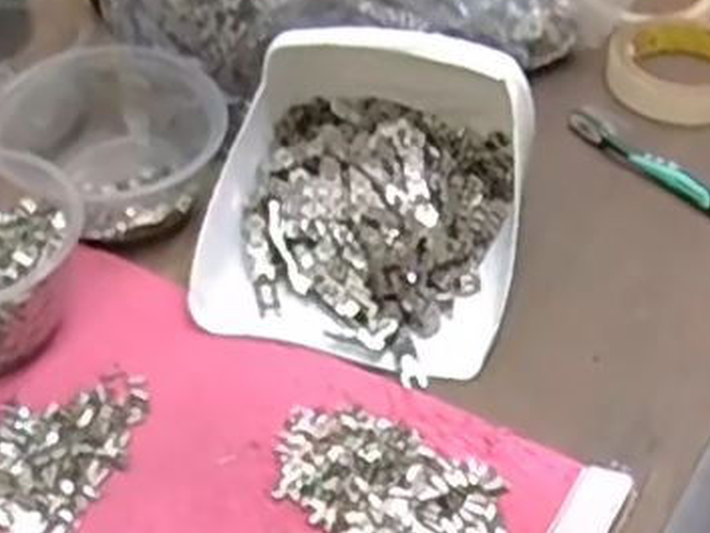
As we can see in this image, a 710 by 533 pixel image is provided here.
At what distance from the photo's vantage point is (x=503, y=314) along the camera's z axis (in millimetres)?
555

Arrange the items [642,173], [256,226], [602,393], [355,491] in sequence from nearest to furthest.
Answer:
1. [355,491]
2. [602,393]
3. [256,226]
4. [642,173]

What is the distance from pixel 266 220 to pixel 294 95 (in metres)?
0.107

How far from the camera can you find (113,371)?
524mm

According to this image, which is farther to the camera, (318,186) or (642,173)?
(642,173)

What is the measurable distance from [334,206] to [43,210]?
136 millimetres

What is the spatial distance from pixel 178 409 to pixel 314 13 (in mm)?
237

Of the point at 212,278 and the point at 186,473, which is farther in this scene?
the point at 212,278

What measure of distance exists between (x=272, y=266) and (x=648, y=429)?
199 millimetres

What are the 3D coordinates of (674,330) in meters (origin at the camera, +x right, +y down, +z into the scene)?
(0.157, 0.032, 0.544)

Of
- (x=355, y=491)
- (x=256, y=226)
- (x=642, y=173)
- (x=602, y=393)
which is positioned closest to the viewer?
(x=355, y=491)

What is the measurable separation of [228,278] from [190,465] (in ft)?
0.354

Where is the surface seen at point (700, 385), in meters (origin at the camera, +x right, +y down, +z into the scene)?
(0.161, 0.056, 0.514)

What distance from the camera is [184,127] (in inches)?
25.03

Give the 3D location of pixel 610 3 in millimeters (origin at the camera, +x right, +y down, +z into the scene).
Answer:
(176, -182, 764)

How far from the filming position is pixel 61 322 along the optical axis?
547mm

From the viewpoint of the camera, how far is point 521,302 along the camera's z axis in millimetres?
563

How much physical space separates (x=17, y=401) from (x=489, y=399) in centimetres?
20.7

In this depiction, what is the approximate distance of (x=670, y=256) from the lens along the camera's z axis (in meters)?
0.593

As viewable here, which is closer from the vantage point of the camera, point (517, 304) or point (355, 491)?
point (355, 491)

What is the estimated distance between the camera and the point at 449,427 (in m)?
0.493

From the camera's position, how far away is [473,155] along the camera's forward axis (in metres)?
0.609

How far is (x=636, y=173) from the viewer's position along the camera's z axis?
64.1 cm
